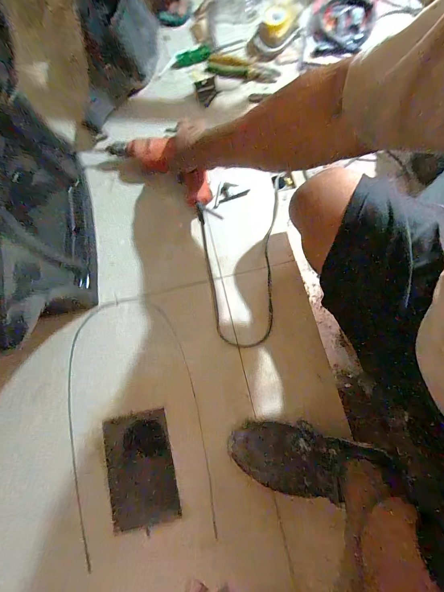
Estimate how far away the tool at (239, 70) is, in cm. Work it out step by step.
Edges: (207, 61), (277, 79)
Physical size parallel to the image plane ≈ 18.7 cm
Size in pixels = √((277 − 207)² + (79 − 61)²) = 72 px
Focal length ≈ 270 px
Depth = focal length × physical size / size in pixels = 270 × 18.7 / 72 = 70.1 cm
